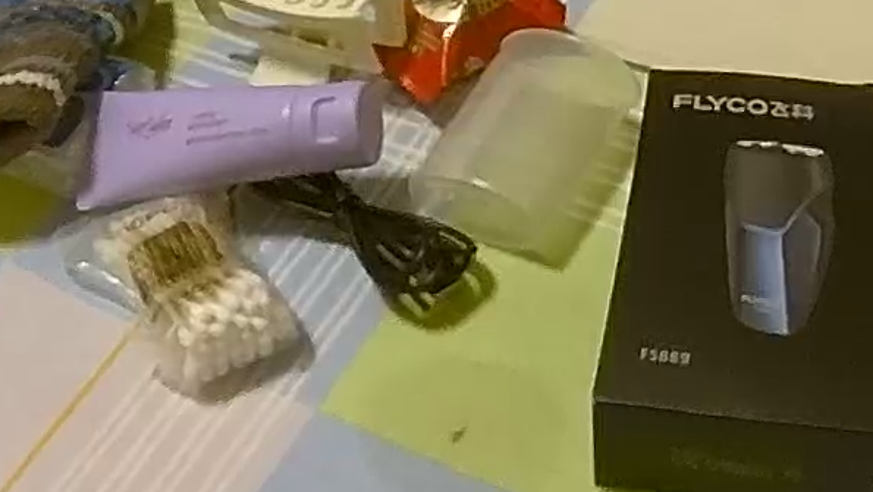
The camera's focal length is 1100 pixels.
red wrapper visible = Yes
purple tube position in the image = 235,135
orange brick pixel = Orange brick not visible
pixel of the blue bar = Not found
